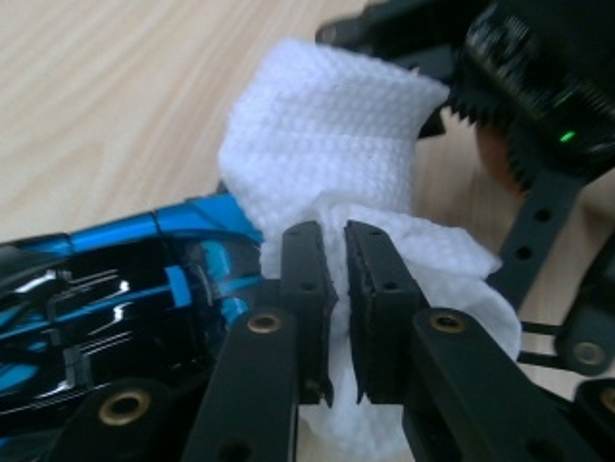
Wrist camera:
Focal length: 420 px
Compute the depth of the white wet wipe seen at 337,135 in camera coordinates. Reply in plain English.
10.2 cm from the camera.

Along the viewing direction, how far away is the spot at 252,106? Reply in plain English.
Somewhere near 9.6 cm.

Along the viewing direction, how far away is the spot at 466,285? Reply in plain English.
8.8 cm from the camera.

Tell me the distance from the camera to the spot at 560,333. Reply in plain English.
Looks like 9.5 cm.

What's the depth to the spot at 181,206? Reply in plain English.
Somewhere near 12.8 cm.

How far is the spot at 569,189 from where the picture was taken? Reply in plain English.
I'd estimate 10.1 cm.

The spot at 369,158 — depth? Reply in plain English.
Close to 10.3 cm.

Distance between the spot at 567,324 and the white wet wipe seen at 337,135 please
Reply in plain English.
That's roughly 6.9 cm.

